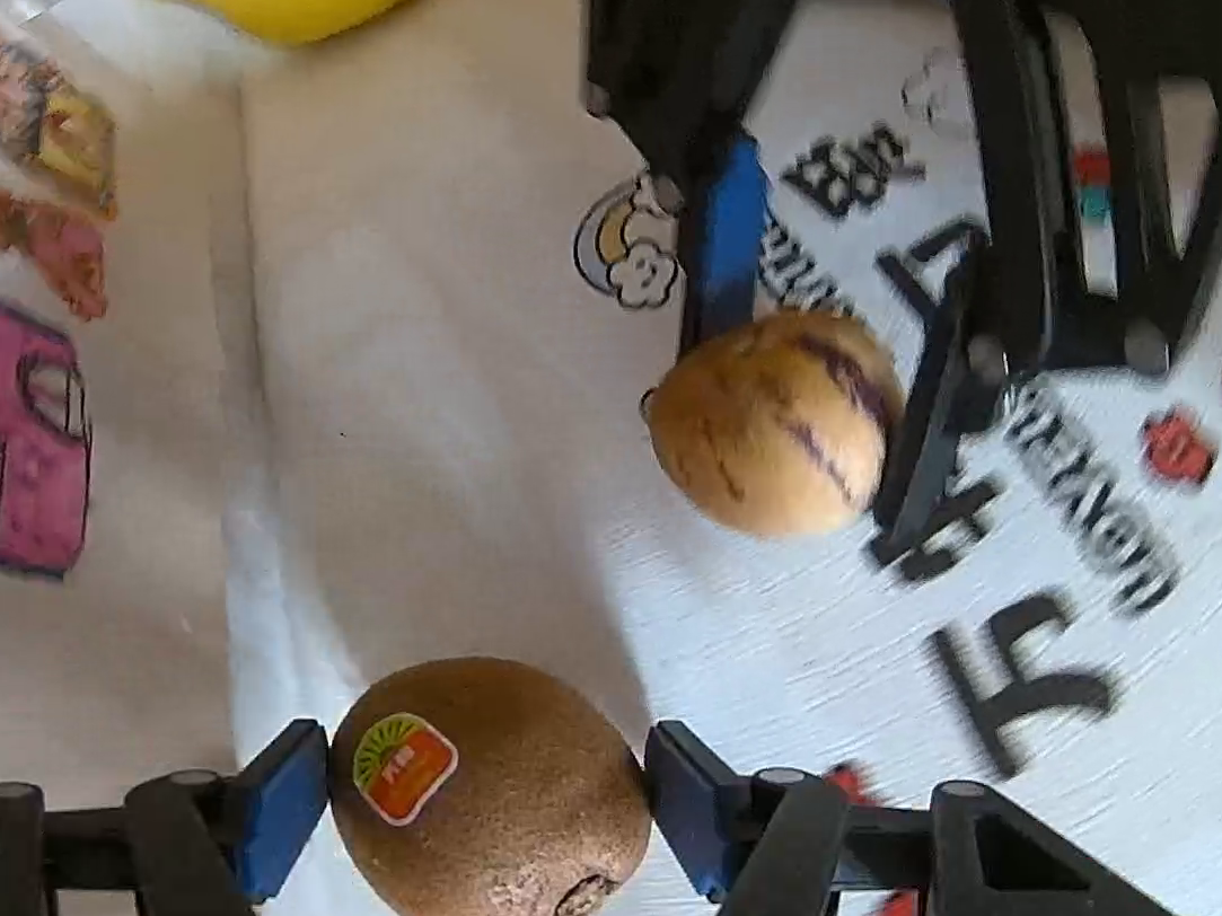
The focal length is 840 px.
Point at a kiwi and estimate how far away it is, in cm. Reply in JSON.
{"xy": [507, 822], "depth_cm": 13.1}
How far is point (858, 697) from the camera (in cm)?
15.4
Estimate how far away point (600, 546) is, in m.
0.199
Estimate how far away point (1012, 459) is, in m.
0.153
